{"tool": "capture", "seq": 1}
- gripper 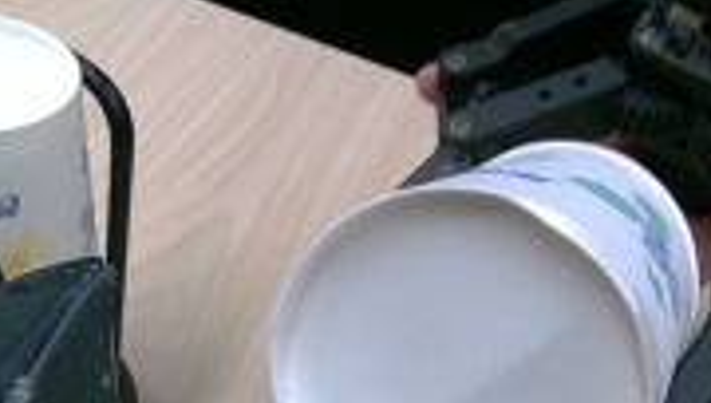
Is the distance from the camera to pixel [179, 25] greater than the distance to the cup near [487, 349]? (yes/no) yes
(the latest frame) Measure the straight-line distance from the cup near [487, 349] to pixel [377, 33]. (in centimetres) about 100.4 cm
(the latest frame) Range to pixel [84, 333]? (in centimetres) about 8.9 cm
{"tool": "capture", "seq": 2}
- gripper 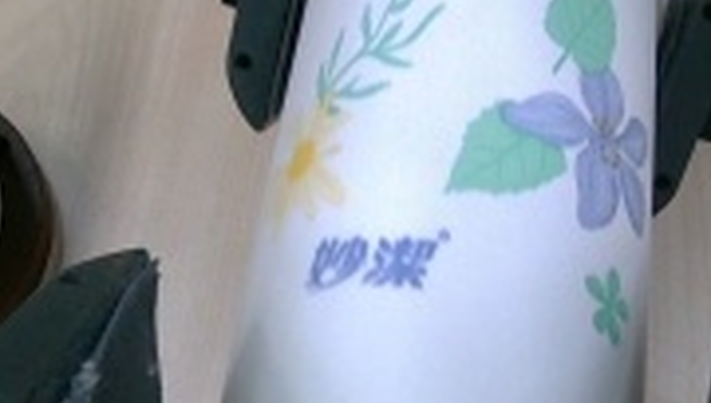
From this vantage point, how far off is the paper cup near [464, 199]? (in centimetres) about 9.6 cm
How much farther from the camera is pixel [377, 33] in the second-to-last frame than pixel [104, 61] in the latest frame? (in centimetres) 79.6 cm
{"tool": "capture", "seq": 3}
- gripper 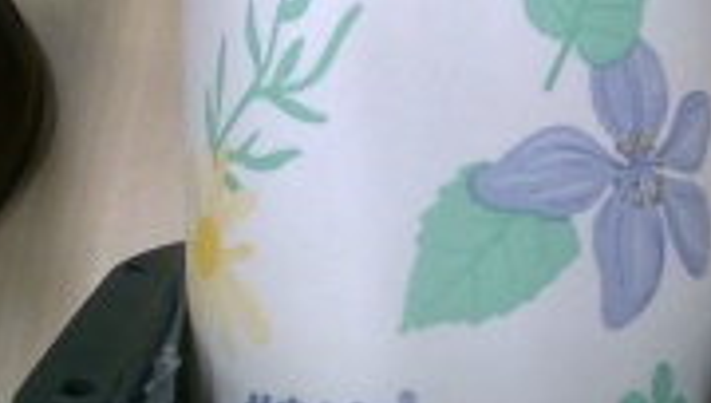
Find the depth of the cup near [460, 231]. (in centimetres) about 7.1 cm
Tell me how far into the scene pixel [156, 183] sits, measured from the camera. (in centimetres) about 22.2 cm
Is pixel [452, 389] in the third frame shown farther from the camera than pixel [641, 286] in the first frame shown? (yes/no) no
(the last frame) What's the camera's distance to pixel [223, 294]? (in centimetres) about 7.9 cm
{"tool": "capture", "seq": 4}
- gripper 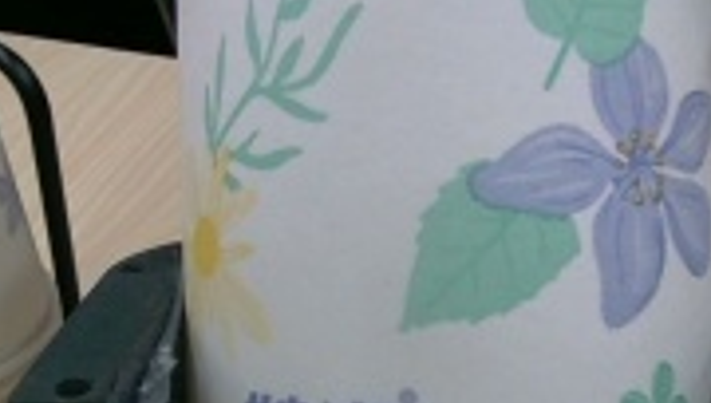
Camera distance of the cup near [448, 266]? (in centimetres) about 7.1 cm
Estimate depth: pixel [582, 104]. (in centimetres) about 7.2 cm
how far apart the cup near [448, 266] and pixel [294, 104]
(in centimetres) about 1.9 cm
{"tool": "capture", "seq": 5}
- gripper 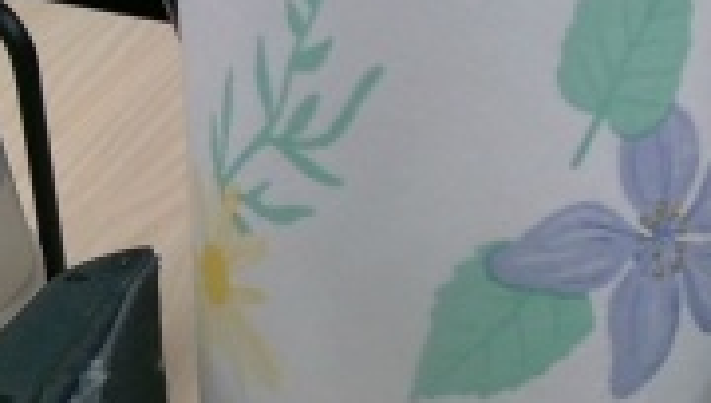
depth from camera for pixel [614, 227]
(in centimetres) about 7.0 cm
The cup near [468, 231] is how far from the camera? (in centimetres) about 6.8 cm
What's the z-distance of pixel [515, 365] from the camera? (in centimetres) about 7.1 cm
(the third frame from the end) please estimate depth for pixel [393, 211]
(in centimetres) about 7.2 cm
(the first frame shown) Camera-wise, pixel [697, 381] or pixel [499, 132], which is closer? pixel [697, 381]
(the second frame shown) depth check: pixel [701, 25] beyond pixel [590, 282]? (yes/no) yes
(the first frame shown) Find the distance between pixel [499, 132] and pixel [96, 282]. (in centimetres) about 12.9 cm
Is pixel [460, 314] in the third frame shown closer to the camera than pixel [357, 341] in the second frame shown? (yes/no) yes
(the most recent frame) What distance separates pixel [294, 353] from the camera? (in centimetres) about 7.4 cm
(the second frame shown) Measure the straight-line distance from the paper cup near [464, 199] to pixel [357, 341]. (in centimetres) about 2.0 cm
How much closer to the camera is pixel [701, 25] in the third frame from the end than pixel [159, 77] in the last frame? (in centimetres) 41.3 cm
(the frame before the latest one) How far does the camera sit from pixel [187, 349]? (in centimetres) about 8.5 cm
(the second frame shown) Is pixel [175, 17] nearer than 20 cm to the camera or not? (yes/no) no
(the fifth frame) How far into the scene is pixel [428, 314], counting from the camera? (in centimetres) about 7.0 cm
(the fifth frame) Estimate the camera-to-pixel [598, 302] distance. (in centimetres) about 7.1 cm
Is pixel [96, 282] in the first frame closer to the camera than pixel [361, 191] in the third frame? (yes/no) no
